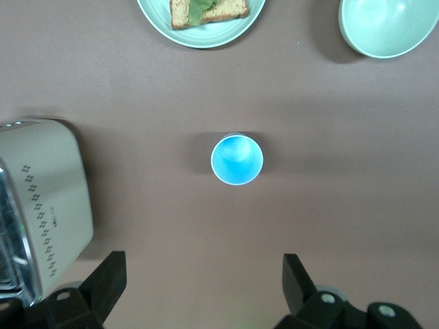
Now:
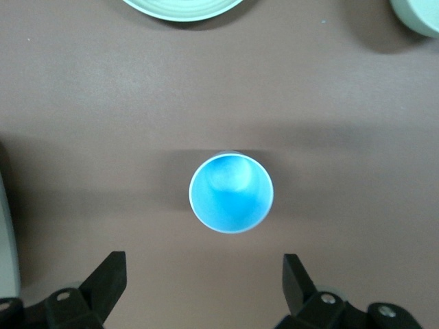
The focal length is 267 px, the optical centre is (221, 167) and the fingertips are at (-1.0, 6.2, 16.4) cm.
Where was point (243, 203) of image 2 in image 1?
[245, 168]
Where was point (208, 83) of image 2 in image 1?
[219, 86]
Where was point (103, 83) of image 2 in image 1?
[148, 88]
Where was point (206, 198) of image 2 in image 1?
[221, 164]
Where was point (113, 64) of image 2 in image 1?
[154, 75]
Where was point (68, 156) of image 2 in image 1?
[124, 138]
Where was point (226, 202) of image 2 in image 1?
[233, 167]
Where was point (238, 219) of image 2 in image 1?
[242, 177]
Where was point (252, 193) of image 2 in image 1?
[250, 161]
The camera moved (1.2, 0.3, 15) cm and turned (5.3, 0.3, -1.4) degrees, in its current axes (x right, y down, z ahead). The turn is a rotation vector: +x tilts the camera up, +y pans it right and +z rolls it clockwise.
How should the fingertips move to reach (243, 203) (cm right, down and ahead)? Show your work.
Match in image 1: (245, 168)
Lens distortion: small, but the parallax is too slight for a reliable depth
Estimated depth ≈ 30.3 cm
Right of the camera = (x - centre x) · depth / focal length = (243 - 221) · 30.3 / 267 = 2.5 cm
Down from the camera = (y - centre y) · depth / focal length = (203 - 167) · 30.3 / 267 = 4.1 cm
Offset = (right, down, depth) - fingertips = (2.5, 4.1, 30.3) - (-1.0, 6.2, 16.4) = (3.5, -2.1, 13.9) cm
Would closing now pinch that exact spot? no
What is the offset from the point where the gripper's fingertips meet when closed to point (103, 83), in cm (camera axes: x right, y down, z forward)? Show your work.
Match in image 1: (148, 88)
Lens distortion: small
With the camera's turn undone = (148, 88) rotated by (-5.3, -0.3, 1.4) degrees = (150, 112)
Disparity in x = 150 - 103 = 47 px
Pixels from centre = 150 - 221 = -71 px
Depth = (focal length · move right - pixels from centre · move ahead) / disparity = (267 · 1.2 - (-71) · 15) / 47 = (320.4 - (-1065)) / 47 = 1385.4 / 47 = 29.5 cm
Right of the camera = (x - centre x) · depth / focal length = (103 - 221) · 29.5 / 267 = -13.0 cm
Down from the camera = (y - centre y) · depth / focal length = (83 - 167) · 29.5 / 267 = -9.3 cm
Offset = (right, down, depth) - fingertips = (-13.0, -9.3, 29.5) - (-1.0, 6.2, 16.4) = (-12.0, -15.5, 13.1) cm
Would closing now pinch that exact spot? no
